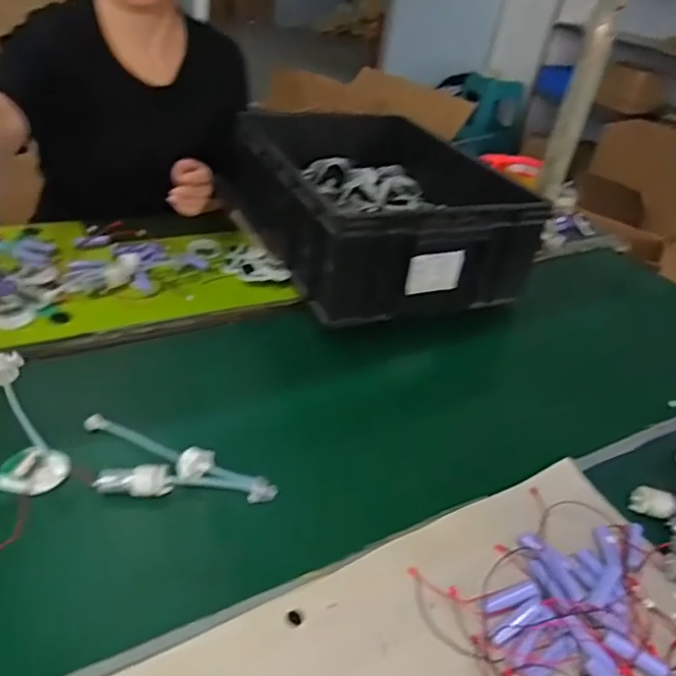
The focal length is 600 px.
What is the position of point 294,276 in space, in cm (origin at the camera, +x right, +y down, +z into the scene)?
(-6.8, -9.7, 94.5)

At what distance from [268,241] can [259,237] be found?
22 millimetres

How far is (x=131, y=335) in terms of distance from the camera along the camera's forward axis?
80.5 centimetres

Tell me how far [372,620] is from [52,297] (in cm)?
58.8

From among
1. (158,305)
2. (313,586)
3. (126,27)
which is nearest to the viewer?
(313,586)

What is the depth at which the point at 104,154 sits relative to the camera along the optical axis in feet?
3.356

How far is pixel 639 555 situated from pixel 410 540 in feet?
0.724

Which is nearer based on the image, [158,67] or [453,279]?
[453,279]

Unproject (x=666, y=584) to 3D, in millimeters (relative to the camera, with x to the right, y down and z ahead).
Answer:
(307, 231, 564)

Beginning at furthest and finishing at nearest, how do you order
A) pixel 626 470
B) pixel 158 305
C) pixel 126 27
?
pixel 126 27
pixel 158 305
pixel 626 470

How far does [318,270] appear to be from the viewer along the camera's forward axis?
0.841m

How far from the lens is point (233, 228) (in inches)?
43.68

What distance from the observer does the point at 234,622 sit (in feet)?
1.557

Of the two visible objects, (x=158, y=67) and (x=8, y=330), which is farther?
(x=158, y=67)

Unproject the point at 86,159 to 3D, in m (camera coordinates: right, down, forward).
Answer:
(-0.426, -0.302, 1.019)

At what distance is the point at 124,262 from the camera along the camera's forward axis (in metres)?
0.871

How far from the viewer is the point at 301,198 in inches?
32.98

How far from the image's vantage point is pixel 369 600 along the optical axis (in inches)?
19.92

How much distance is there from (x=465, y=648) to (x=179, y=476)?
29.8 cm

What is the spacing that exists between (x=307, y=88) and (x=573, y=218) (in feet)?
5.228

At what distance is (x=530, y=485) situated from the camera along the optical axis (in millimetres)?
644

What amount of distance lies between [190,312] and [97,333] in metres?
0.128

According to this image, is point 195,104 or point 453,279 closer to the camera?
point 453,279
